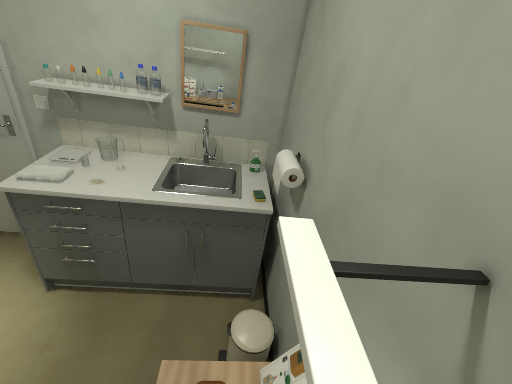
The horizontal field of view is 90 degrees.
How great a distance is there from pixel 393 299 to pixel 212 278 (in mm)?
1485

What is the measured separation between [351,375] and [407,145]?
0.501 metres

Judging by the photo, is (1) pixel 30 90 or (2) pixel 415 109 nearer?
(2) pixel 415 109

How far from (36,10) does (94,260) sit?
1513mm

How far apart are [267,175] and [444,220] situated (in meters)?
1.674

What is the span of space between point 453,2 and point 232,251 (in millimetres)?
1556

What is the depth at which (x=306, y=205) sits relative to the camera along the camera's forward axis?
4.041 feet

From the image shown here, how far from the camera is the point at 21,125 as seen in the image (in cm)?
178.3

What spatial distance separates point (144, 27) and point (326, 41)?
1.100 metres

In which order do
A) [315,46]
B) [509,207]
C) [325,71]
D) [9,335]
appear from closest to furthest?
[509,207] < [325,71] < [315,46] < [9,335]

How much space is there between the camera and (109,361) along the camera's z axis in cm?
153.3

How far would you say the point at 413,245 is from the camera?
524 mm

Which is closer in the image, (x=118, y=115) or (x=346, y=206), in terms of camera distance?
(x=346, y=206)

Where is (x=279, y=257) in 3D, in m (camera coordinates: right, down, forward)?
(0.155, 0.431, 1.686)

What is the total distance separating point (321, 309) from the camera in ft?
0.925

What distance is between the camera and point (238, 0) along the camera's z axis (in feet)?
4.901

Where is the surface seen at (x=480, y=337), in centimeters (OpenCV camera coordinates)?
(33.0, 21.4, 37.6)

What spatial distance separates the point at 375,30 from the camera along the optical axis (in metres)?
0.751

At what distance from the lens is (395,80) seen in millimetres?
634

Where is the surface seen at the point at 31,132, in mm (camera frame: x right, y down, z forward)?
(-1600, -424, 1825)

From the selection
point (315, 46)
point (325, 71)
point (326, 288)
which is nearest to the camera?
point (326, 288)

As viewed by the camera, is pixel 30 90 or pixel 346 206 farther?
pixel 30 90

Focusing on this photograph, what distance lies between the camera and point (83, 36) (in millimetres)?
1546
